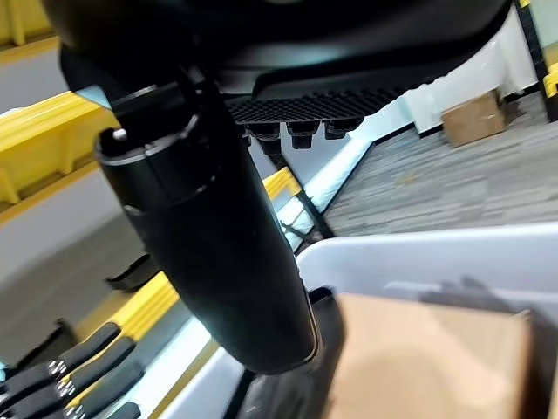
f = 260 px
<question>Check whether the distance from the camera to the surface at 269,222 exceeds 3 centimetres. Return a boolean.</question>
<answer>true</answer>
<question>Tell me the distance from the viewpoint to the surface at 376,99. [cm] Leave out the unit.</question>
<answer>6.3</answer>
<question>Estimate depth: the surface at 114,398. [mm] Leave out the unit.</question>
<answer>188</answer>
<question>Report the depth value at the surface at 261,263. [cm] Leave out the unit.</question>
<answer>6.2</answer>
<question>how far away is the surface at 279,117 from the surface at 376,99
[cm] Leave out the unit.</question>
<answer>2.6</answer>
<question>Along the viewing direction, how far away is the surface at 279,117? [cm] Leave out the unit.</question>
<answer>7.6</answer>
